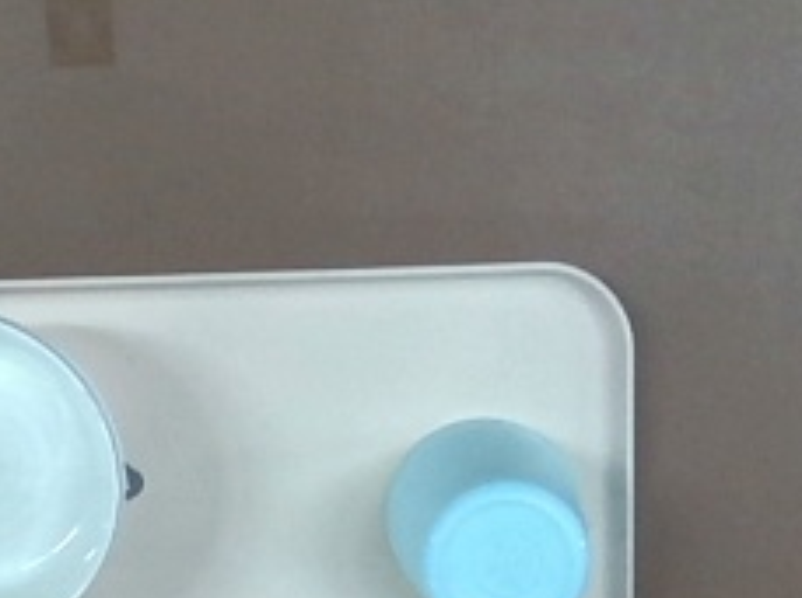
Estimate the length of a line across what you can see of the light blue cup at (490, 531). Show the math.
Real size ≈ 6.7 cm
Edge pixels: (396, 553), (581, 510)
Apparent size = √((581 − 396)² + (553 − 510)²) = 190 px
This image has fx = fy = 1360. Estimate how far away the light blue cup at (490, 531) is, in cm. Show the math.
Distance = focal length × real size / apparent size = 1360 × 6.7 / 190 = 48.0 cm
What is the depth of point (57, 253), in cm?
50.4
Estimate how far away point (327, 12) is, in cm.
49.2
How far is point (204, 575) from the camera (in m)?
0.53
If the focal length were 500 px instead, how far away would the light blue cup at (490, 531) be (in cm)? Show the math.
Distance = focal length × real size / apparent size = 500 × 6.7 / 190 = 17.6 cm
